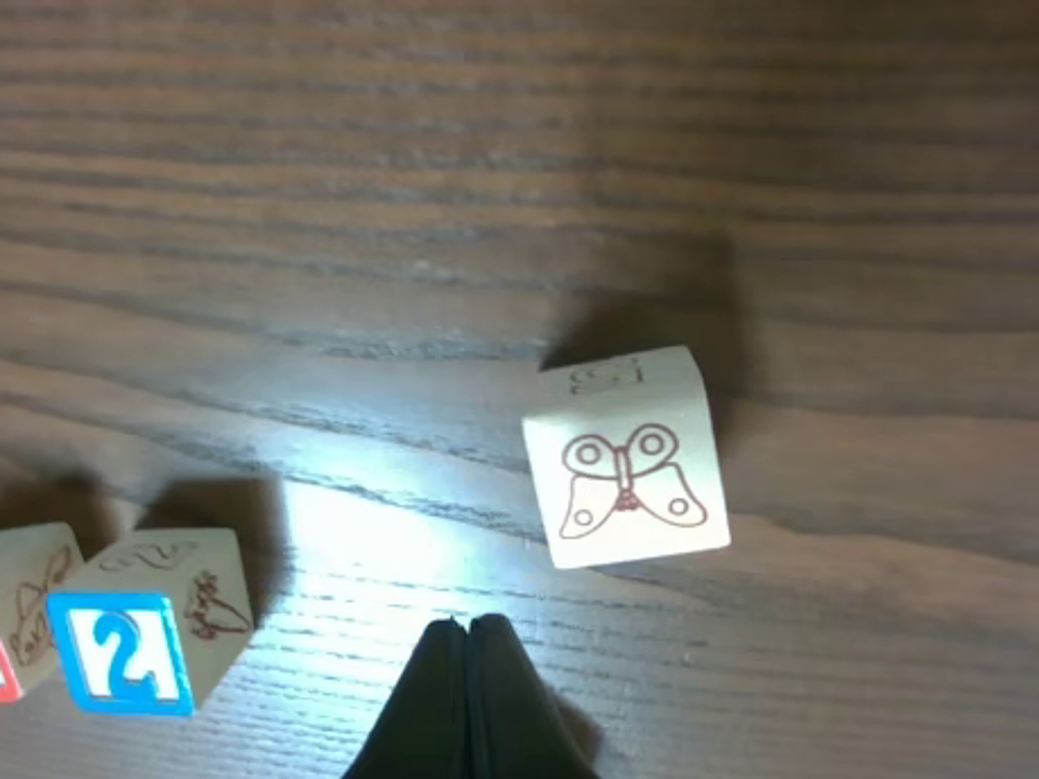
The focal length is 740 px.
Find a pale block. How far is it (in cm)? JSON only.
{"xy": [150, 612], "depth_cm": 15.0}
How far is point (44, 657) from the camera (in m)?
0.168
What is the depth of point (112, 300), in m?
0.164
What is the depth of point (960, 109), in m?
0.125
